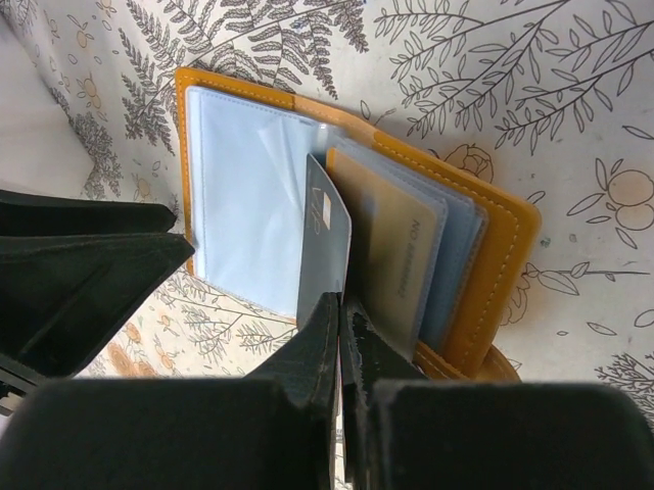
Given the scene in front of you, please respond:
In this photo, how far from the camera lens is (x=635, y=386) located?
12.7 centimetres

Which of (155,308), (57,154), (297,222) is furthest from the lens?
(155,308)

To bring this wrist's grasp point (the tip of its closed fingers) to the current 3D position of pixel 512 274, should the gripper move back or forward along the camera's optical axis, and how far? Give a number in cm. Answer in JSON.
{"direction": "back", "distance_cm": 3.7}

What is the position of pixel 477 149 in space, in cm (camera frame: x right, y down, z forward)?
(4.5, -2.8, 13.0)

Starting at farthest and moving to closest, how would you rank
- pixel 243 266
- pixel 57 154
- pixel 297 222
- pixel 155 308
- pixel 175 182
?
pixel 155 308, pixel 57 154, pixel 175 182, pixel 243 266, pixel 297 222

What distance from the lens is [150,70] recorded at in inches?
8.19

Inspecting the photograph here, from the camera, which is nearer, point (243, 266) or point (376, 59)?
point (376, 59)

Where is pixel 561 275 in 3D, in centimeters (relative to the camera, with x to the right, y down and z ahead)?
(7.0, 0.9, 12.8)

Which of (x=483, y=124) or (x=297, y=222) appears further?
(x=297, y=222)

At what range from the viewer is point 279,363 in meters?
0.086

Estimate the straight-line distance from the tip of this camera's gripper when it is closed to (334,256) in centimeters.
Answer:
1.8

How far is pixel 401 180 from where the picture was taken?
0.391 feet

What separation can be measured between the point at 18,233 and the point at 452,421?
0.748 feet

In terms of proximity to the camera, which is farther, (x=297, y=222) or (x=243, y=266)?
(x=243, y=266)

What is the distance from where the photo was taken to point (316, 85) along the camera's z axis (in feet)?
0.512

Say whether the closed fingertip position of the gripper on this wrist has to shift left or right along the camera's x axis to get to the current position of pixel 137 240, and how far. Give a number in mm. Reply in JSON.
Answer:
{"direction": "left", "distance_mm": 87}

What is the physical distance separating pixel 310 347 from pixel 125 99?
191mm

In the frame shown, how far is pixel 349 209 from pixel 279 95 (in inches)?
2.19

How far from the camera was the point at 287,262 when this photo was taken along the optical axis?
185 mm

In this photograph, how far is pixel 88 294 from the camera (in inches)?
7.47

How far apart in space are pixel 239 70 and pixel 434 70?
0.082 m

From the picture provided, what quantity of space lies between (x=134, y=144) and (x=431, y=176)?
17.9 centimetres

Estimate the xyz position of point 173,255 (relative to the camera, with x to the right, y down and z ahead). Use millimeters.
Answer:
(-70, 5, 205)

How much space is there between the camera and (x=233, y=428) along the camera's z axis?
0.032 meters

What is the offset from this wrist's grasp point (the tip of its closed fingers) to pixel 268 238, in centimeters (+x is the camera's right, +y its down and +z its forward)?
(-2.9, -2.3, 3.6)

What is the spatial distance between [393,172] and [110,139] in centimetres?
19.3

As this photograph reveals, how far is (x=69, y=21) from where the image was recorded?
23.2 centimetres
